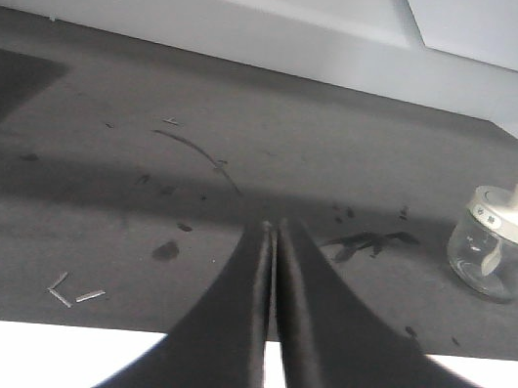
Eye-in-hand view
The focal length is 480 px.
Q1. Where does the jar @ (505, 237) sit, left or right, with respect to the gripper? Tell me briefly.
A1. My answer: right.

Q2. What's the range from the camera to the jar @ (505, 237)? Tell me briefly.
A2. Somewhere near 16.6 inches.

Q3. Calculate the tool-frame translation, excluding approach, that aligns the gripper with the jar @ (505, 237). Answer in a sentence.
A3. Move 8.0 inches right and 6.6 inches down.

